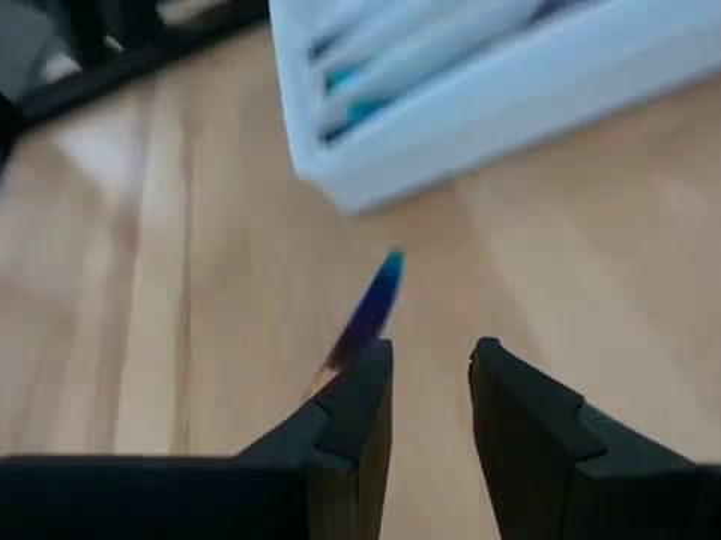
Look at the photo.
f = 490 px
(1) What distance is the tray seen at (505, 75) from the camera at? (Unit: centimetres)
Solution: about 28.8 centimetres
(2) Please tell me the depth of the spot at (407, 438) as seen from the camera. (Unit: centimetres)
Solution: about 22.8 centimetres
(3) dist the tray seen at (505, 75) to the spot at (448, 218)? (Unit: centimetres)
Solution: about 9.2 centimetres
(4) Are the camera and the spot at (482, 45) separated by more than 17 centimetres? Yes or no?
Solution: yes
